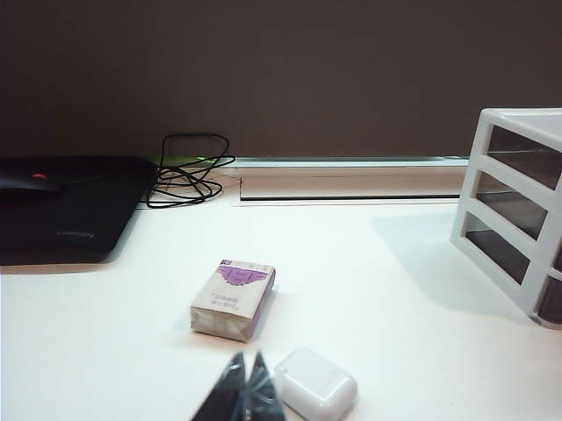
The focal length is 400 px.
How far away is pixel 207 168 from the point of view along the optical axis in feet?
2.170

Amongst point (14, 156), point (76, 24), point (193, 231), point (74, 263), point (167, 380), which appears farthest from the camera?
point (14, 156)

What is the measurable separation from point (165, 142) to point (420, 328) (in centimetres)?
48.6

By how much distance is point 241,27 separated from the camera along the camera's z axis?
576 millimetres

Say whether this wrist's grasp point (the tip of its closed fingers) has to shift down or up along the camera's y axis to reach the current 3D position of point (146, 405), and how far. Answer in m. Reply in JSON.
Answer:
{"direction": "down", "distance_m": 0.095}

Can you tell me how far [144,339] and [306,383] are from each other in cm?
14.4

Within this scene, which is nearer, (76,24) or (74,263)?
(74,263)

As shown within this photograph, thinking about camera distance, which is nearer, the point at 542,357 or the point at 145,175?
the point at 542,357

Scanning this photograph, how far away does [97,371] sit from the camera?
298 millimetres

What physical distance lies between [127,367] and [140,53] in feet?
1.502

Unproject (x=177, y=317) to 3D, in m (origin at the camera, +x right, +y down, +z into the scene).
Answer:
(-0.098, 0.094, 0.354)

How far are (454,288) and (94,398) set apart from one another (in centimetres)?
33.0

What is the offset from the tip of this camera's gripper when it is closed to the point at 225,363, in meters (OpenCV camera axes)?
(-0.040, 0.080, 0.214)

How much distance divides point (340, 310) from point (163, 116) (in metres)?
0.433

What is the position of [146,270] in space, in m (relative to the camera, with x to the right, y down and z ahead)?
(-0.147, 0.061, 0.414)

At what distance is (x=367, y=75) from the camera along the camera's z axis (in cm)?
62.1

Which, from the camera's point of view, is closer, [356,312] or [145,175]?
[356,312]

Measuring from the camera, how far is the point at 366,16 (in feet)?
1.899

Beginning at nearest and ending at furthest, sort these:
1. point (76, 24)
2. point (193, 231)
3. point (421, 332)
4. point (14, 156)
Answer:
point (421, 332)
point (193, 231)
point (76, 24)
point (14, 156)

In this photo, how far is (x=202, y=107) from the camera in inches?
24.75

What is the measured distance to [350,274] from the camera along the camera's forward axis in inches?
16.48

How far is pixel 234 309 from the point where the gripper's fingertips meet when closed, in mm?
235

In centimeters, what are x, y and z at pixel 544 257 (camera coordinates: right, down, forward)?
(22.0, 3.9, 34.4)

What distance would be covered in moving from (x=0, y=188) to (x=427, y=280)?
19.90 inches

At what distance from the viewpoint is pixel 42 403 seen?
272 millimetres

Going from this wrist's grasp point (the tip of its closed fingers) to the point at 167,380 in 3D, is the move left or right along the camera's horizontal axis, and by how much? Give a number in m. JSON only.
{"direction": "left", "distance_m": 0.079}

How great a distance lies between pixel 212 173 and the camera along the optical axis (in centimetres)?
66.3
